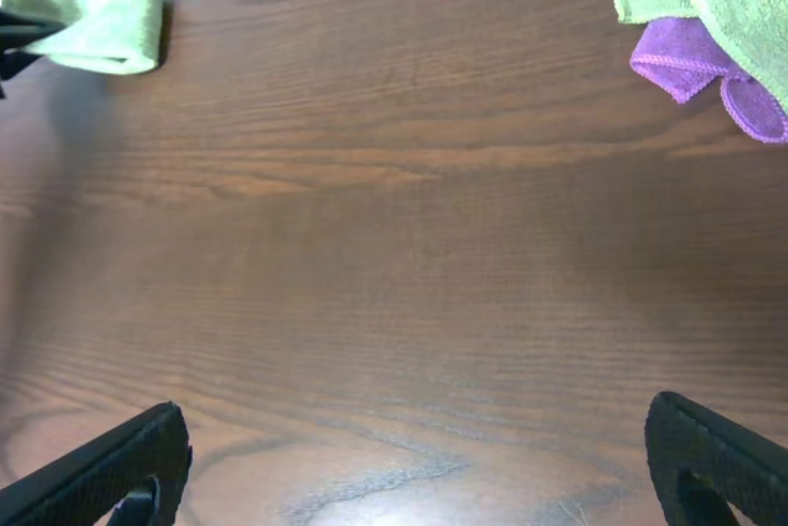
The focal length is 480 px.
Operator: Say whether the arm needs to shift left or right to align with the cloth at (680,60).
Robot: right
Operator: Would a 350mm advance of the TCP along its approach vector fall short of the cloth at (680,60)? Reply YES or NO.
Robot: NO
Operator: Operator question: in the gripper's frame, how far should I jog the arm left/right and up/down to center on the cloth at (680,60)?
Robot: right 159mm; up 64mm
